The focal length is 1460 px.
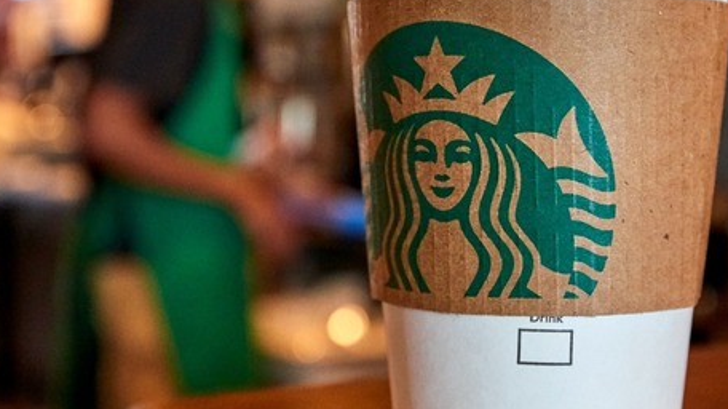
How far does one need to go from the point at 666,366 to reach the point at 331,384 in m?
0.27

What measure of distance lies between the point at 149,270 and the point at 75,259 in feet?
0.71

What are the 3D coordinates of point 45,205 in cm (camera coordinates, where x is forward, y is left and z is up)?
(602, 133, 0)

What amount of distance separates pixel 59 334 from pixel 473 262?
2.39 meters

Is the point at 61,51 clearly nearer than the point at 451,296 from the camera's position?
No

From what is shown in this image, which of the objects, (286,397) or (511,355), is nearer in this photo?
(511,355)

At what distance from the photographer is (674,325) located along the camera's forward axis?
0.74 metres

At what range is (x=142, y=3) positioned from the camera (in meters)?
2.74

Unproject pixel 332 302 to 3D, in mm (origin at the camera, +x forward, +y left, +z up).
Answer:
(3210, 69, -216)

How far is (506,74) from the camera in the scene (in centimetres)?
68

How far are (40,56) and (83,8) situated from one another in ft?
1.67

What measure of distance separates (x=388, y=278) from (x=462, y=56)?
4.8 inches

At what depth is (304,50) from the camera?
5288 millimetres

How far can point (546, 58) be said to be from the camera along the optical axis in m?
0.68

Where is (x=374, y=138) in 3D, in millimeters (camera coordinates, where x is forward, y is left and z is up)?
(734, -5, 33)

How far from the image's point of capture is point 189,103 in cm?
285

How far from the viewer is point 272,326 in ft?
9.83

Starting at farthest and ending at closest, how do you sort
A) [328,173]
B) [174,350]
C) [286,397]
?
1. [328,173]
2. [174,350]
3. [286,397]

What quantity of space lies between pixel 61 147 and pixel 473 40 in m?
6.04

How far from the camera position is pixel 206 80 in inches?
112

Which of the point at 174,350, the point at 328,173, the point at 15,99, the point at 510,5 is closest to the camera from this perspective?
the point at 510,5

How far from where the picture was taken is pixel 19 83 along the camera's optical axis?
801 centimetres
